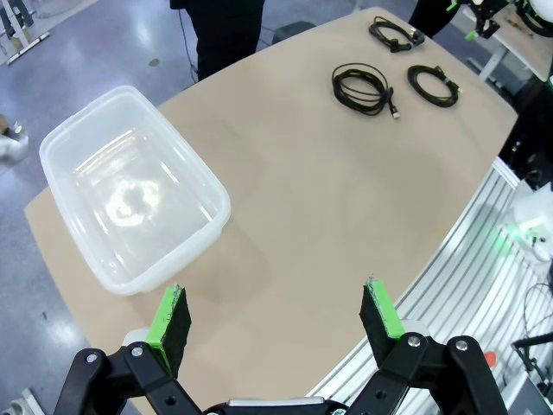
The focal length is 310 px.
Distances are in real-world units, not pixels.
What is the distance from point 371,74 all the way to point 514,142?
63.83 inches

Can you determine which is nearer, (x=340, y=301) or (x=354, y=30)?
(x=340, y=301)

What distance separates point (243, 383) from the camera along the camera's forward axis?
0.419m

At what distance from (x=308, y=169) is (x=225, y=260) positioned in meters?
0.228

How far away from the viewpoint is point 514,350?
591 millimetres

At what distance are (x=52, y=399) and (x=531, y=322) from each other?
6.313 ft

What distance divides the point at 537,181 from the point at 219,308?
2.374 metres

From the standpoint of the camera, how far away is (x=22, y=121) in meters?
1.644

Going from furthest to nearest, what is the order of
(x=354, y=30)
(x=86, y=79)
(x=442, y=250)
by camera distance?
(x=86, y=79)
(x=354, y=30)
(x=442, y=250)

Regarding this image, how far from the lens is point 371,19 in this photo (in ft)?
2.737

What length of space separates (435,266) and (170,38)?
229.0 cm

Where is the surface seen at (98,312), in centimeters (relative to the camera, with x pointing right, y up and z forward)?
(-28.6, -16.2, 43.5)

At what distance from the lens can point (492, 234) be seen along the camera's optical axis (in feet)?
2.374

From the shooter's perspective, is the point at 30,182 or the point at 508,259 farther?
the point at 30,182

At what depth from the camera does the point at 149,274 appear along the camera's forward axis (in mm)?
371

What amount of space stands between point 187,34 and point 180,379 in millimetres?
2335

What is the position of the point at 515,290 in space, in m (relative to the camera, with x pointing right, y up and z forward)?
(0.656, -0.214, 0.661)

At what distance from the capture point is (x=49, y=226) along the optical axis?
482 millimetres

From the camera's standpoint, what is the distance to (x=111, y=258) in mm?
457

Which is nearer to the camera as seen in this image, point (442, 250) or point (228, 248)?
point (228, 248)

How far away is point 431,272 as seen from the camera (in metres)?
0.667

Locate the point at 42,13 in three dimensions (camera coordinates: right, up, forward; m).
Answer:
(-2.554, 2.185, 2.212)

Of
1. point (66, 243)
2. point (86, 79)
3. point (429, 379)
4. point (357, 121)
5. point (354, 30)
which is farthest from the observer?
point (86, 79)
